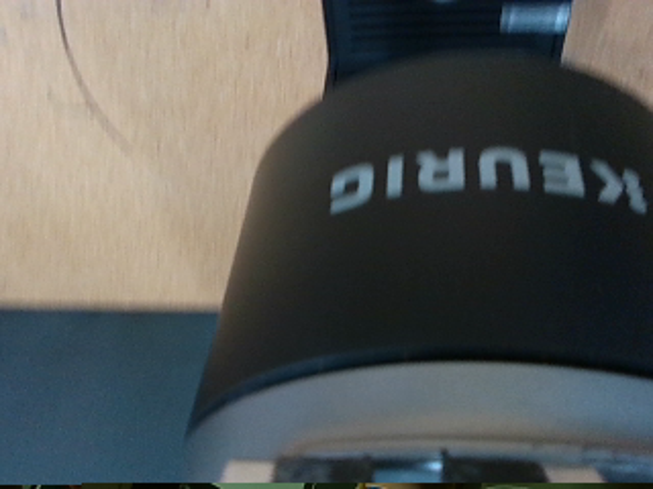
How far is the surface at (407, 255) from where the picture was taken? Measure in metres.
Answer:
0.098
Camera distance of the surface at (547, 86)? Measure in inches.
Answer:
5.0
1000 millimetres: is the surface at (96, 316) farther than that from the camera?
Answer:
no
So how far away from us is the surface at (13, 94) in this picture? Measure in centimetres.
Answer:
40.2
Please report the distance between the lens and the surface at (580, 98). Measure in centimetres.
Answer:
12.7
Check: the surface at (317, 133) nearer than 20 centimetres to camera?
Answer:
yes
